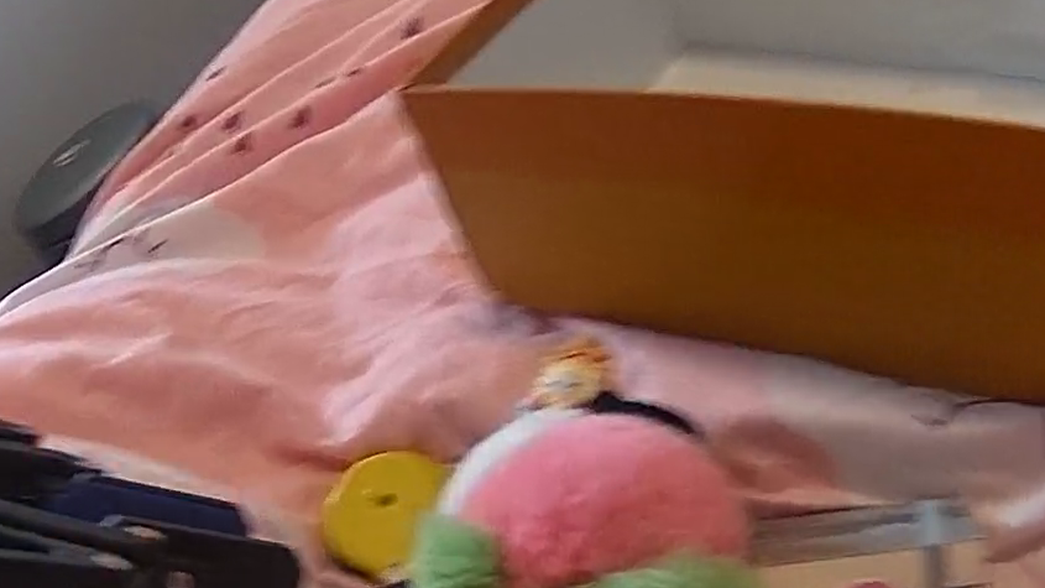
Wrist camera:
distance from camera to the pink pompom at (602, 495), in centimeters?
23.1 cm.
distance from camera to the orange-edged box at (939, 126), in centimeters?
24.9 cm.
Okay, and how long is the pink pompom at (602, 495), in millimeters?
68 mm.
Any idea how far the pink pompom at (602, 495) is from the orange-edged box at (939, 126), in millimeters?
140 mm.
